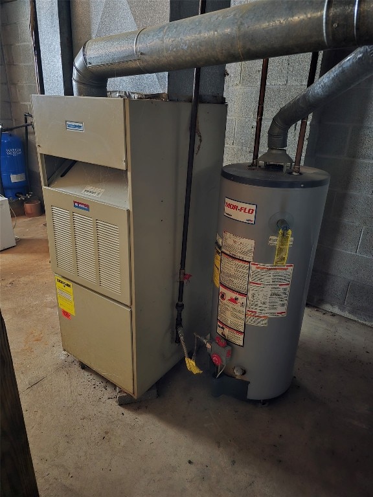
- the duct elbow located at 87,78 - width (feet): 0.5
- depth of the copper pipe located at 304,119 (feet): 6.1
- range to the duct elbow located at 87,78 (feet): 6.4
